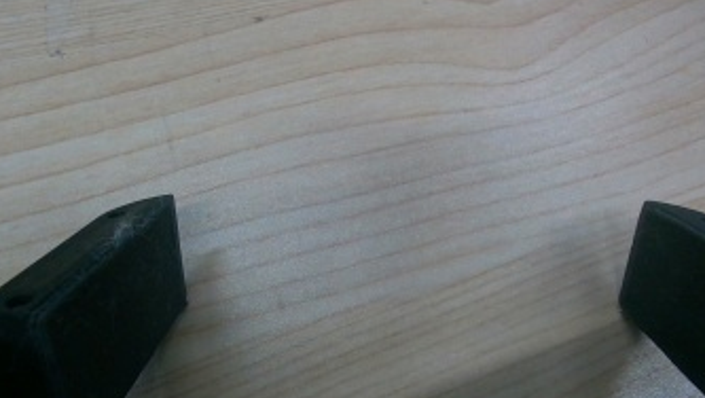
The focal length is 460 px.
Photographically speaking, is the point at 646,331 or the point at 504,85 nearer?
the point at 646,331

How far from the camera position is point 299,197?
0.107 metres

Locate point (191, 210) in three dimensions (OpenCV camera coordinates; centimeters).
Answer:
(-3.7, 0.3, 10.6)

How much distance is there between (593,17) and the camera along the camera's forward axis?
131 millimetres

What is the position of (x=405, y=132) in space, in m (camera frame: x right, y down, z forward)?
(0.013, -0.017, 0.115)

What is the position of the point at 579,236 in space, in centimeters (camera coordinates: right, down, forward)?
(5.1, 0.8, 10.3)

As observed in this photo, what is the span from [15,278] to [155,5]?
99 millimetres

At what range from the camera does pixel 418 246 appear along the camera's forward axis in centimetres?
10.2

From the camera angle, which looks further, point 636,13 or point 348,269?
point 636,13

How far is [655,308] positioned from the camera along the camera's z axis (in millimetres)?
75

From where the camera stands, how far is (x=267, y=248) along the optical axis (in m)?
0.102

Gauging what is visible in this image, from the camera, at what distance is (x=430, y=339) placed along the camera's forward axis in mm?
94

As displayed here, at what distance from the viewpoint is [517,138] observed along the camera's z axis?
11.4 cm

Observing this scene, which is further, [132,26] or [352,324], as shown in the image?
[132,26]

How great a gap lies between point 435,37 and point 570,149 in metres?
0.048

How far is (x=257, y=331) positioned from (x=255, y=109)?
56 mm

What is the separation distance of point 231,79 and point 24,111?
2.08 inches

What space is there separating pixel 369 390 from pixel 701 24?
13.7cm

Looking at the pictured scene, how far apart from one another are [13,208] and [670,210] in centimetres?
13.4

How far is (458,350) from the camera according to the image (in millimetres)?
93

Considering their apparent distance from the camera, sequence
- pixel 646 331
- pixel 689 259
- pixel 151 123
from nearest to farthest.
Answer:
pixel 689 259 < pixel 646 331 < pixel 151 123

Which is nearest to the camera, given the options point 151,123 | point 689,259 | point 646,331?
point 689,259

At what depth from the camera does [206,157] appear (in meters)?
0.112
